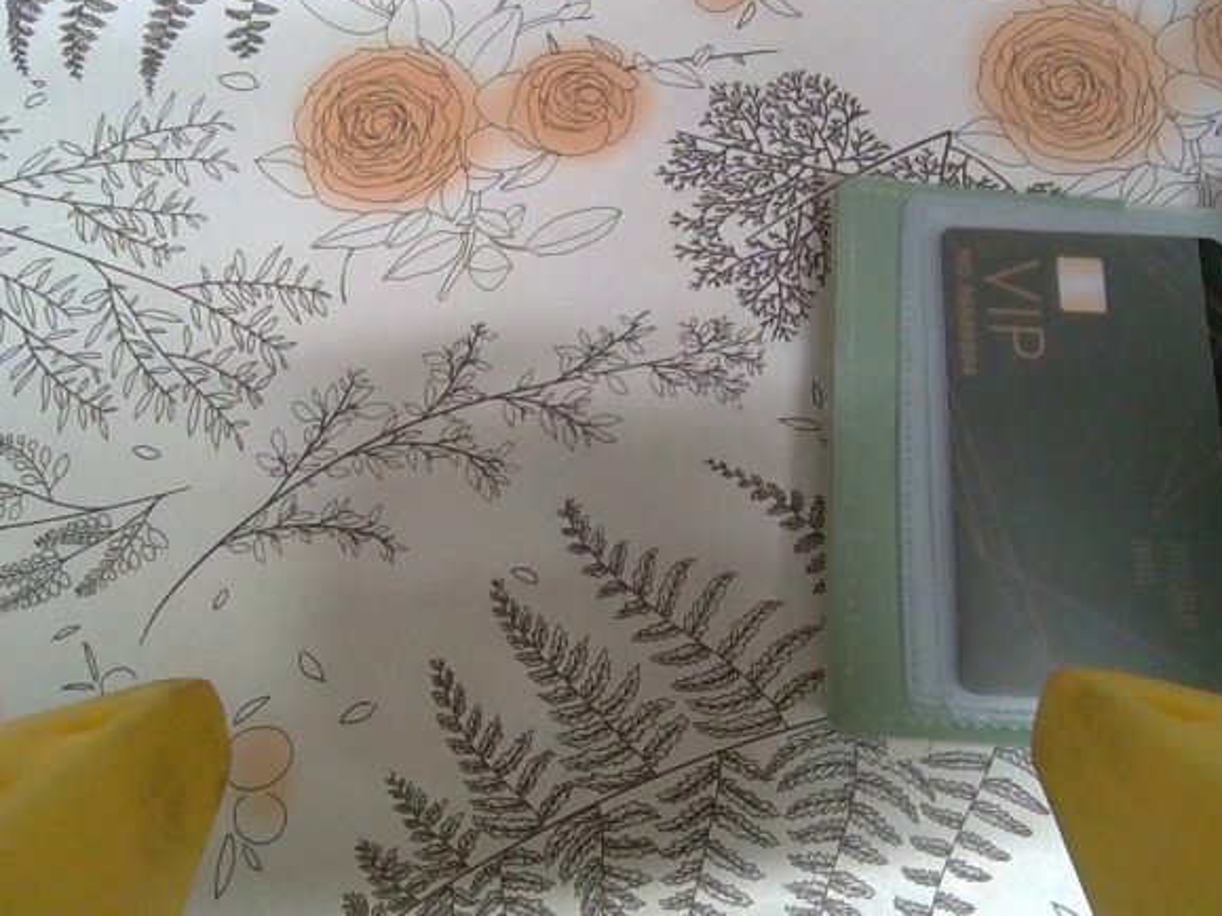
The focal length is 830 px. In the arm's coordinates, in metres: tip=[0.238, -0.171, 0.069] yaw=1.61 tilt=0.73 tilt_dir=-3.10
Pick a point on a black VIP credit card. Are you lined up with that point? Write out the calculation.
Black VIP credit card: at (1098, 456)
Spot straight below the gripper: (631, 685)
Error right in the picture: about 0.085 m
Error up in the picture: about 0.038 m
Picture right, in the arm's axes = (cos(yaw), sin(yaw)) = (cos(1.61), sin(1.61)) = (-0.039, 0.999)
Picture up, in the arm's axes = (-sin(yaw), cos(yaw)) = (-0.999, -0.039)
Move = error right * picture right + error up * picture up = 0.085 * (-0.039, 0.999) + 0.038 * (-0.999, -0.039) = (-0.041, 0.083) m
Goal = tip + move = (0.238, -0.171) + (-0.041, 0.083) = (0.197, -0.088) m
Distance to move = sqrt((-0.041)^2 + 0.083^2) = 0.093 m
Lined up (within 0.02 m)? 0.093 >= 0.02, so no
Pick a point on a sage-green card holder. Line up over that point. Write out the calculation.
Sage-green card holder: at (876, 456)
Spot straight below the gripper: (631, 685)
Error right in the picture: about 0.047 m
Error up in the picture: about 0.040 m
Picture right, in the arm's axes = (cos(yaw), sin(yaw)) = (cos(1.61), sin(1.61)) = (-0.039, 0.999)
Picture up, in the arm's axes = (-sin(yaw), cos(yaw)) = (-0.999, -0.039)
Move = error right * picture right + error up * picture up = 0.047 * (-0.039, 0.999) + 0.040 * (-0.999, -0.039) = (-0.042, 0.045) m
Goal = tip + move = (0.238, -0.171) + (-0.042, 0.045) = (0.196, -0.126) m
Distance to move = sqrt((-0.042)^2 + 0.045^2) = 0.062 m
Already lined up (within 0.02 m)? 0.062 >= 0.02, so no
